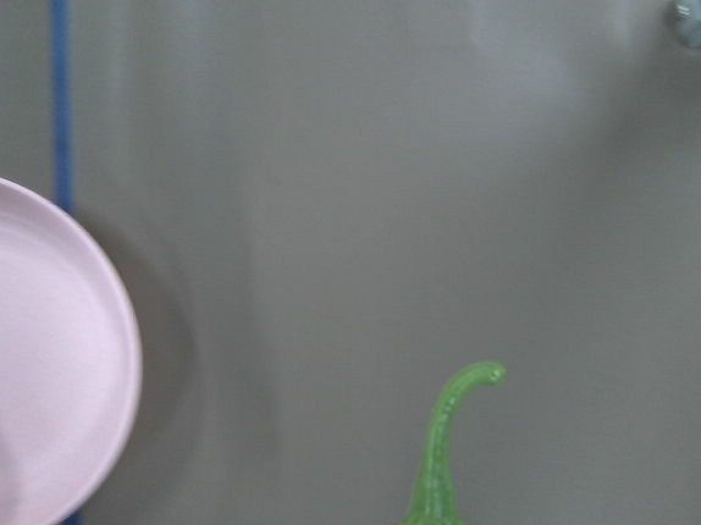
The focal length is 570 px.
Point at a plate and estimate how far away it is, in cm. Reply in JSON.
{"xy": [69, 330], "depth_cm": 31.6}
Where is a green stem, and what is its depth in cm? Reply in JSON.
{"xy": [432, 518], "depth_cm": 13.3}
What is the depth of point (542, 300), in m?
0.340
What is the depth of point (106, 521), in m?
0.321
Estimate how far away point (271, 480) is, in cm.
32.8
